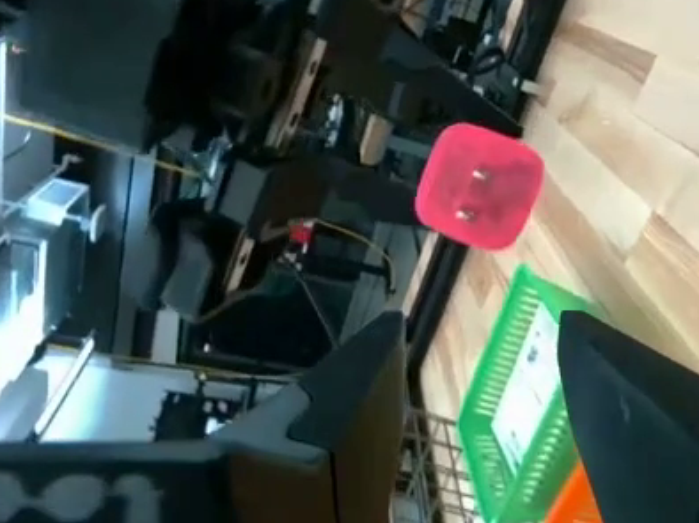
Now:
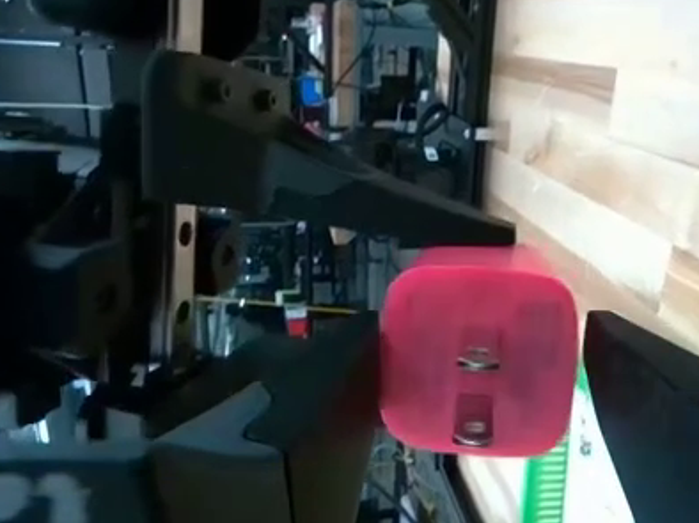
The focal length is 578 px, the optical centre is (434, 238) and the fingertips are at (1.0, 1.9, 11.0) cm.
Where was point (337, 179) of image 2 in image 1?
[429, 61]
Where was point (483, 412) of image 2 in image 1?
[475, 210]
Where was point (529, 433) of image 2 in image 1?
[496, 225]
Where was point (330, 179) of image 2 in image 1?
[425, 60]
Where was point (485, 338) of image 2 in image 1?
[489, 169]
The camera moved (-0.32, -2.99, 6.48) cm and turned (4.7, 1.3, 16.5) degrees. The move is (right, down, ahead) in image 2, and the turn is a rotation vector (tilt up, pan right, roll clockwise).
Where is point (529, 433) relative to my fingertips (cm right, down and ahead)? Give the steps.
Same point in image 1: (496, 225)
Lens distortion: small
Without the rotation = (496, 225) rotated by (-4.7, -1.3, -16.5) degrees = (484, 257)
Disparity in y = 257 - 433 = -176 px
Pixels from centre = 257 - 238 = 19 px
Depth = (focal length * move down - pixels from centre * move ahead) / disparity = (578 * (-2.99) - 19 * 6.48) / (-176) = (-1728.22 - 123.12) / (-176) = -1851.34 / (-176) = 10.5 cm
Right of the camera = (x - centre x) * depth / focal length = (529 - 434) * 10.5 / 578 = 1.7 cm
Down from the camera = (y - centre y) * depth / focal length = (433 - 238) * 10.5 / 578 = 3.5 cm
Offset = (right, down, depth) - fingertips = (1.7, 3.5, 10.5) - (1.0, 1.9, 11.0) = (0.7, 1.6, -0.5) cm
Between the fingers? maybe
